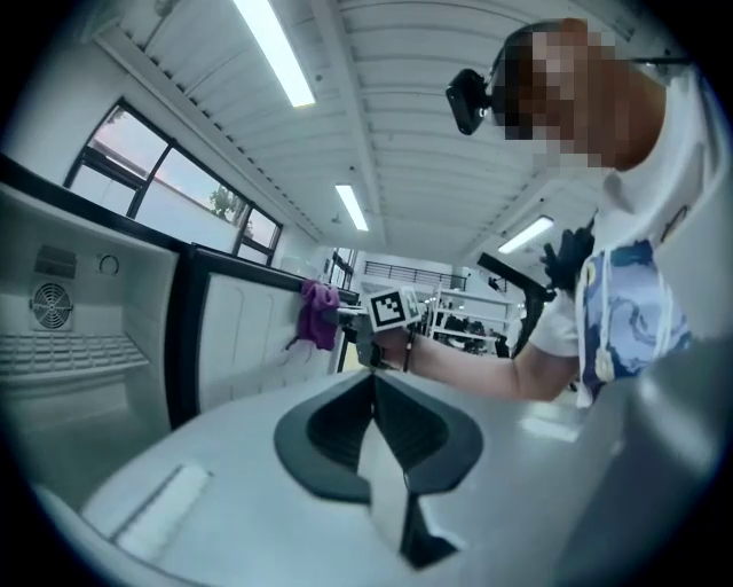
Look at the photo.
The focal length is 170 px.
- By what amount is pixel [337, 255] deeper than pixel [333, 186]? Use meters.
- Pixel [337, 255] sits deeper in the scene than pixel [333, 186], by 2.14 meters.
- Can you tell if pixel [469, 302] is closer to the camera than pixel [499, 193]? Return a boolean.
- false
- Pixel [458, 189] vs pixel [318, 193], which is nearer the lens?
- Weighing pixel [458, 189] against pixel [318, 193] for camera distance, the nearer is pixel [458, 189].
